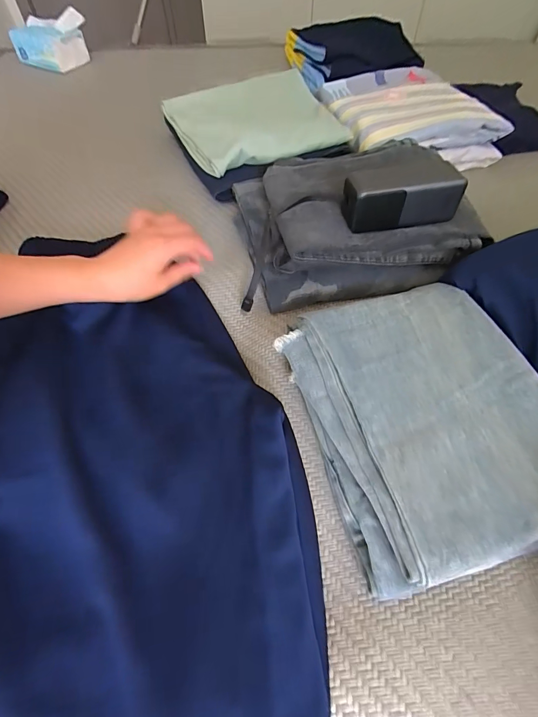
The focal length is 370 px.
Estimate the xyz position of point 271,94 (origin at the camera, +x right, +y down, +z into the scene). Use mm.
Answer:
(4, -472, 656)

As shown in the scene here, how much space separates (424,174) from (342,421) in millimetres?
323

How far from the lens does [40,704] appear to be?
0.809 feet

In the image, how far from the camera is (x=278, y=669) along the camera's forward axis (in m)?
0.247

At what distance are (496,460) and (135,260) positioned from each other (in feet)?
1.250

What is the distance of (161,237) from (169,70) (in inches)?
33.10

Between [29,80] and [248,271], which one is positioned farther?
[29,80]

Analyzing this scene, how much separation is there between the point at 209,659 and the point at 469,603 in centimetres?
19.8

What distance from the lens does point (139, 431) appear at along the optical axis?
349mm

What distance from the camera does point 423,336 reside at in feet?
1.226

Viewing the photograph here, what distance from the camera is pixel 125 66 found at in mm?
924

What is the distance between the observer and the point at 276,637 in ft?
0.836

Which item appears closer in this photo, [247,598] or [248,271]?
[247,598]

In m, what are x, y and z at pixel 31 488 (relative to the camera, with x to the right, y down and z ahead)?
(-0.208, 0.114, 0.321)

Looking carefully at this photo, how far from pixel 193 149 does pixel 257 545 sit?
588 mm

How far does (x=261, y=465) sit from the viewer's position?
0.305 m

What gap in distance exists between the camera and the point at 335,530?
0.318 meters

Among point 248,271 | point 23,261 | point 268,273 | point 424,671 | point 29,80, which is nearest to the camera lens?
point 424,671

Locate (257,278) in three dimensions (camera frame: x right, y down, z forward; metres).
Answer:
(-0.013, -0.095, 0.436)

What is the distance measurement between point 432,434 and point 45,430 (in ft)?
1.168

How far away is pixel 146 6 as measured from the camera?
6.002 ft

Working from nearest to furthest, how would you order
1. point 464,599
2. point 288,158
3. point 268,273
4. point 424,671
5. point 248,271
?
point 424,671
point 464,599
point 268,273
point 248,271
point 288,158

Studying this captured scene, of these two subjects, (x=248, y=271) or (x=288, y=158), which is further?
(x=288, y=158)
